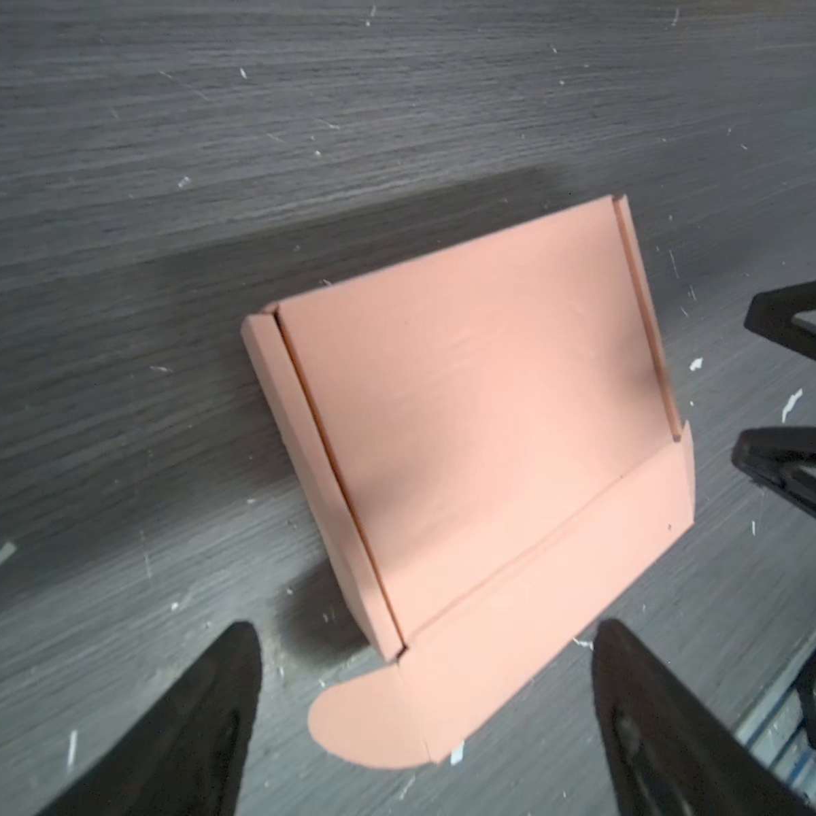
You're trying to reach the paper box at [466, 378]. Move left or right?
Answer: Right.
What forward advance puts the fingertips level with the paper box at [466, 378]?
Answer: 0.072 metres.
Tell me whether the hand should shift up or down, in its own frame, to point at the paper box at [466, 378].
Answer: Up.
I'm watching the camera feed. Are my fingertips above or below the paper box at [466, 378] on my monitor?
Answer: Below.
